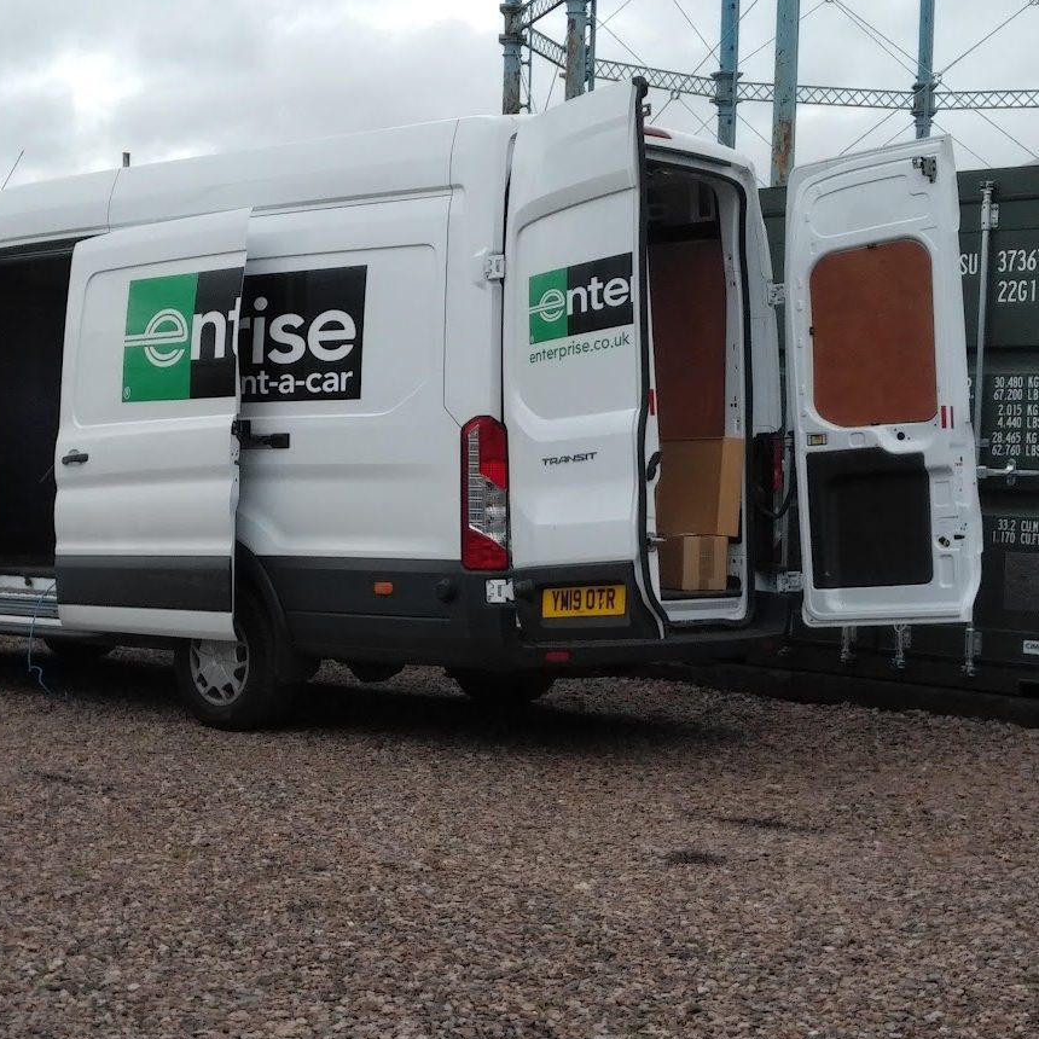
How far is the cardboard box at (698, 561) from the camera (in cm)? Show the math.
Opposite edges: (659, 564), (728, 564)
Real size ≈ 29.7 cm
Size in pixels = 728 − 659 = 69 px
Focal length ≈ 1670 px
Distance from the camera = focal length × real size / size in pixels = 1670 × 29.7 / 69 = 718.8 cm
